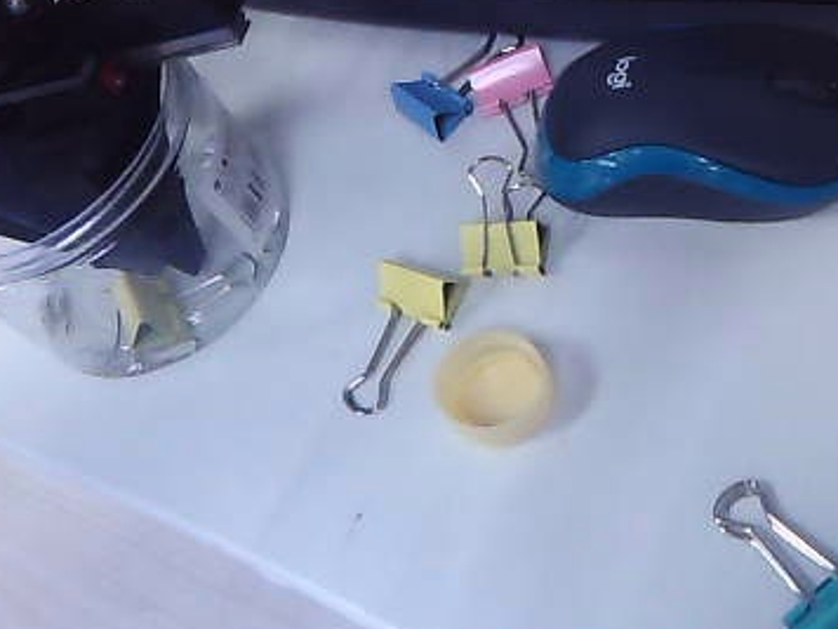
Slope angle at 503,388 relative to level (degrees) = 9°
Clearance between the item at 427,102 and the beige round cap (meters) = 0.09 m
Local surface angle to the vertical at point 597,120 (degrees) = 64°
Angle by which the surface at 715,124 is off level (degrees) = 23°
